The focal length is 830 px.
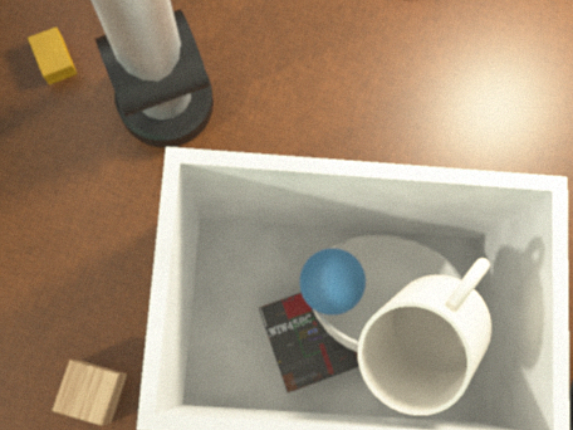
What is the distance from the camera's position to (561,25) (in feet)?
2.889

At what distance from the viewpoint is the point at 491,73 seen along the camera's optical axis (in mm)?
867

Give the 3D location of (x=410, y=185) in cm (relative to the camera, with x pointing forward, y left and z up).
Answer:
(63.2, -9.5, 2.3)

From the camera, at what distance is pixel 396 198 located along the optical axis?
67.7 centimetres

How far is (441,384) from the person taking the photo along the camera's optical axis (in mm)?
643

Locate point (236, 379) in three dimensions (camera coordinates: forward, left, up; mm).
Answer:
(796, 47, -155)

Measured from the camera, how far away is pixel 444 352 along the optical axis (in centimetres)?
67.0

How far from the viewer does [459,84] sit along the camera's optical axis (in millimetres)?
864

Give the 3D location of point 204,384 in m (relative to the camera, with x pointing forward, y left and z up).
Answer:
(0.794, 0.077, -0.159)

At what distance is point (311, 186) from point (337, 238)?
17.6cm

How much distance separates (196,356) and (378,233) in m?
0.214

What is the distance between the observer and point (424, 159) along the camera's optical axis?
84.7cm

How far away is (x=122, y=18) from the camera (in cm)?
59.9

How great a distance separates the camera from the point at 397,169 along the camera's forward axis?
616 mm
